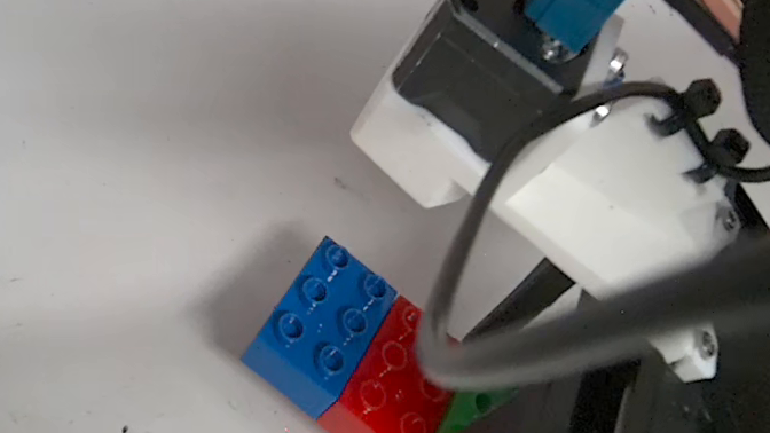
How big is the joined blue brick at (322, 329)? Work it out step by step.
Physical size ≈ 5.1 cm
Edge pixels: (280, 391), (365, 268)
Apparent size = sqrt((365 - 280)^2 + (391 - 268)^2) = 150 px
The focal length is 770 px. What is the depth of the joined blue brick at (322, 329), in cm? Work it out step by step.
Distance = focal length * physical size / apparent size = 770 * 5.1 / 150 = 26.2 cm
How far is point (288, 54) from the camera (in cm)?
36.3
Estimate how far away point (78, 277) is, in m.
0.27
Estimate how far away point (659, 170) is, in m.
0.18
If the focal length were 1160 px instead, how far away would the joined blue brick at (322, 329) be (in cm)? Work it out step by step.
Distance = focal length * physical size / apparent size = 1160 * 5.1 / 150 = 39.4 cm
